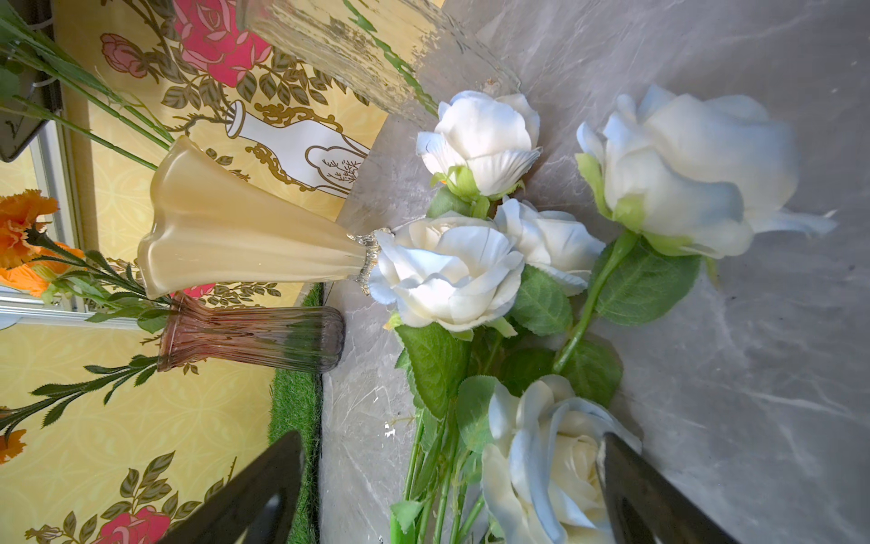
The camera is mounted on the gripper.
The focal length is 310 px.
Q: Measured from the gripper fingertips, where does the leaf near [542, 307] sit? Use millimeters and the camera axes x right, y down, z forward, and give x, y, z.
A: [57, -32, 84]
Q: If the gripper's fingertips are the origin and the axes are the camera's (x right, y down, z forward), what are the cream-white bloom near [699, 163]'s coordinates in millimeters?
A: [90, -87, 14]
